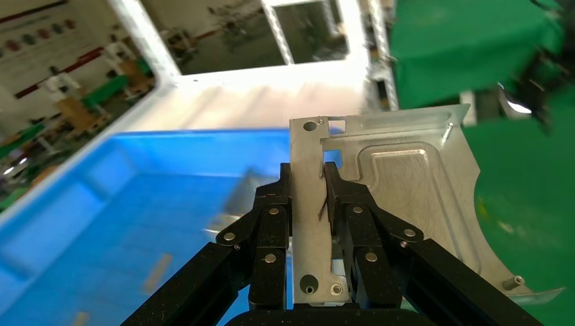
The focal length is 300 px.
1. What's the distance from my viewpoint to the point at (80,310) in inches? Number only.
12.0
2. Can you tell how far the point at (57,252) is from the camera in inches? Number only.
14.6
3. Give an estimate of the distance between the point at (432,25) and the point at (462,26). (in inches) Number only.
6.2
